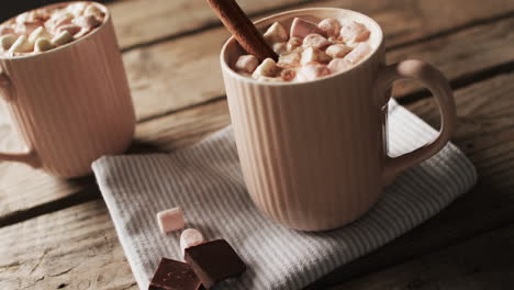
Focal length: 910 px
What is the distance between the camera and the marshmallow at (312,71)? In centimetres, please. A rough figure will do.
Its depth is about 46 cm.
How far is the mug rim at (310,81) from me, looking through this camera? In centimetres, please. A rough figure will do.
Somewhere near 45 cm.
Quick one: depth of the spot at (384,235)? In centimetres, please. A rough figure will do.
Estimated at 50 cm.
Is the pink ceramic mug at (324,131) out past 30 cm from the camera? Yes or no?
yes
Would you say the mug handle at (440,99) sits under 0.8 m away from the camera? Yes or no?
yes
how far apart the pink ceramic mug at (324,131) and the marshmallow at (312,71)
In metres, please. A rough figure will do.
About 0.03 m apart.
